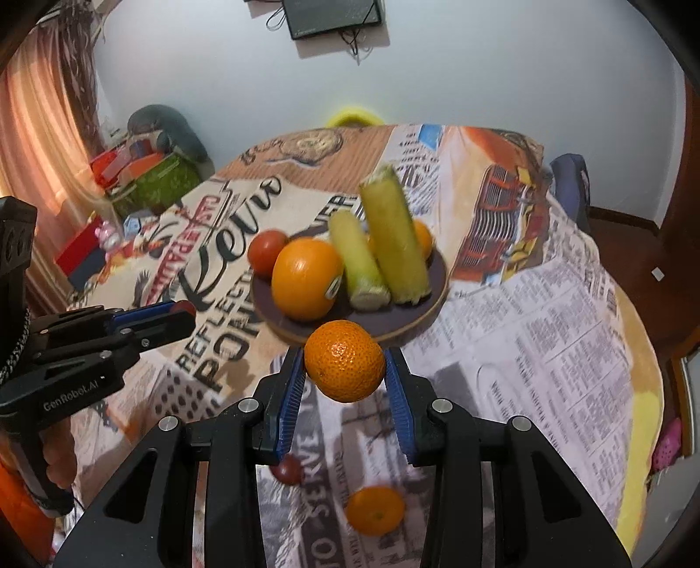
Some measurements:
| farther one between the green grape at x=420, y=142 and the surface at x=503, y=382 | not in the image |
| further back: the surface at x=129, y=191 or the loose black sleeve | not in view |
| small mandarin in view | yes |
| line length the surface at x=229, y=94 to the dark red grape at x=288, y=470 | 155.0 cm |
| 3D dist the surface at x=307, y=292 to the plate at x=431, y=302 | 10.1 cm |
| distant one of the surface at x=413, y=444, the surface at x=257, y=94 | the surface at x=257, y=94 |
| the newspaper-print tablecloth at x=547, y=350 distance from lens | 17.1 cm |
